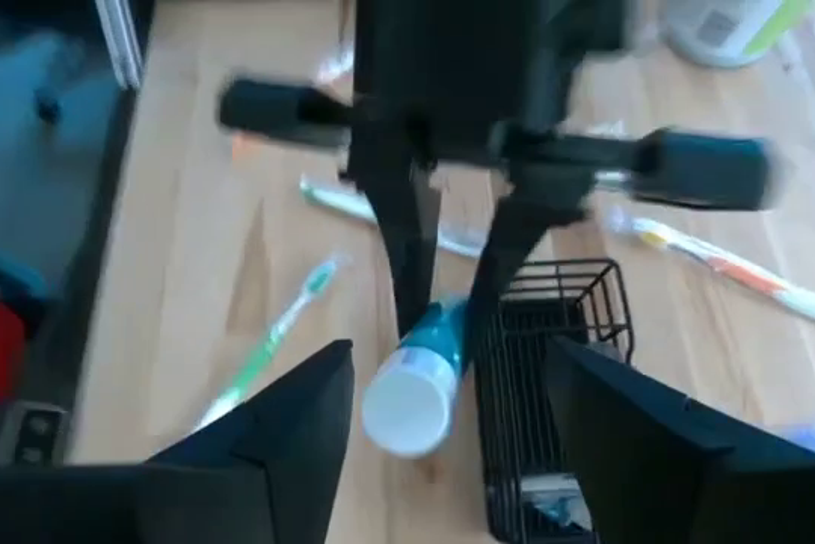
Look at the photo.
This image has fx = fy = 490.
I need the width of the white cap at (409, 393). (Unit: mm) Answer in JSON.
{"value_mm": 21}
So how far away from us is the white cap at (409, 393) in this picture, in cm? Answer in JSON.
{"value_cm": 11.9}
